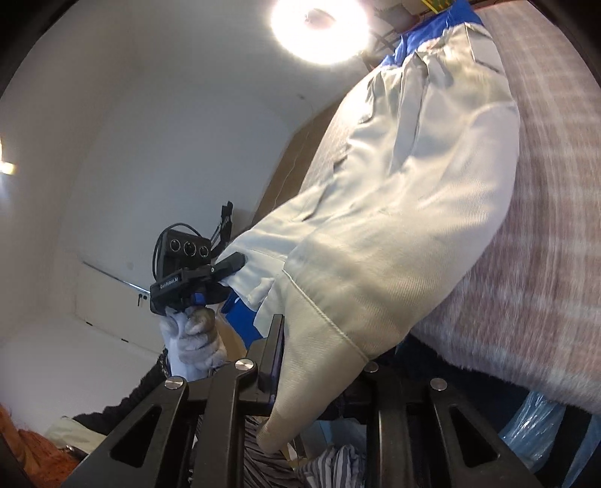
Give me the depth of the surface at (153, 344). Tell me briefly.

About 2.20m.

Given the surface at (218, 387) and the surface at (109, 247), return the one closer to the camera. Tell me briefly.

The surface at (218, 387) is nearer the lens.

The surface at (153, 344) is how far from the surface at (218, 387)? Tell me briefly.

Looks like 2.88m.

dist the surface at (109, 247) to the surface at (213, 178)? Tell me briefly.

Just about 1.33m.

need distance the surface at (167, 192) to the surface at (135, 323)
Tell me briefly.

Around 1.49m.

